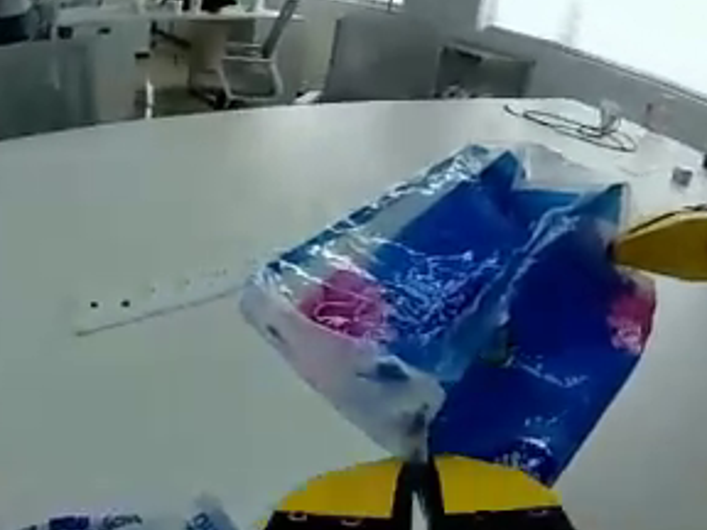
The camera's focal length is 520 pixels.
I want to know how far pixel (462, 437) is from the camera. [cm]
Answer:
12.5 cm
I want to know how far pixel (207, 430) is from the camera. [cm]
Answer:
36.3 cm
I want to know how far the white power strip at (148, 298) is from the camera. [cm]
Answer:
48.8 cm
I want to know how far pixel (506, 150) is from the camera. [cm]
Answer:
20.2 cm
